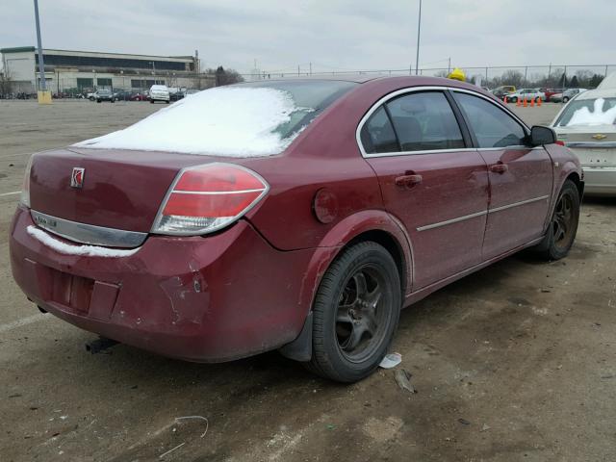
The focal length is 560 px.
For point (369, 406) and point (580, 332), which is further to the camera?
point (580, 332)

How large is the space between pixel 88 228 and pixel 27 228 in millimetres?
564

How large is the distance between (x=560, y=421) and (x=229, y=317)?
1.65 metres

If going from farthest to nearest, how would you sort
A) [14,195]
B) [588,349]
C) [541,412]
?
[14,195], [588,349], [541,412]

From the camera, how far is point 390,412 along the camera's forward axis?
108 inches

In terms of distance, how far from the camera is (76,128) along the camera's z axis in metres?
19.8

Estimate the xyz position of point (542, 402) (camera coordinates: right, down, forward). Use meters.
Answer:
(1.18, 0.86, 2.82)

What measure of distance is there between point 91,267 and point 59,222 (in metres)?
0.40

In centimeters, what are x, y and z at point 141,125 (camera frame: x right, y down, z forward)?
(-103, -65, 346)

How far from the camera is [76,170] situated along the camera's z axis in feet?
8.73

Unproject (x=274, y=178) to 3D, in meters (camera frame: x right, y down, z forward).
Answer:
(-0.15, -0.23, 2.48)

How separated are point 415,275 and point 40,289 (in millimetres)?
2013

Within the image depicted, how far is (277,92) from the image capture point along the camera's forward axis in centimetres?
335

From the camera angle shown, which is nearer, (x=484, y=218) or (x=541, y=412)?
(x=541, y=412)

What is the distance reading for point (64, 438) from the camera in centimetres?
255

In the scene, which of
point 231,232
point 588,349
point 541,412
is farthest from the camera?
point 588,349

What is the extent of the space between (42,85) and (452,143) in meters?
49.7

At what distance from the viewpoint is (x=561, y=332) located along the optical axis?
3.66 metres

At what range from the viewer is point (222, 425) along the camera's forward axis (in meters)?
2.64

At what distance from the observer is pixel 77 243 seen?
2.62 m

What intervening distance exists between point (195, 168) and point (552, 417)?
2.04m

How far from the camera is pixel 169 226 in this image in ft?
7.71
